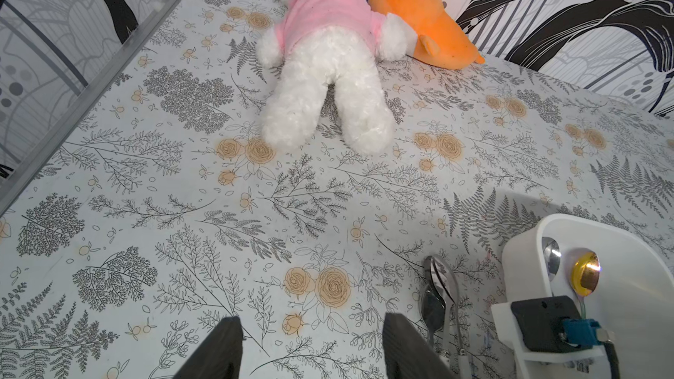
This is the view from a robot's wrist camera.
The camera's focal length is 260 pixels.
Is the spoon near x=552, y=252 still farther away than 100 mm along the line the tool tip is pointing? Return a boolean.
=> True
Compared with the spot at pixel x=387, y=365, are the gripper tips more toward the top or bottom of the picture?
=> Top
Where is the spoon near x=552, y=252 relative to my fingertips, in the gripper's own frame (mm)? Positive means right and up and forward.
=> (298, -132, 183)
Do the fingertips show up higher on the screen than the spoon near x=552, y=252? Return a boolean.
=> False
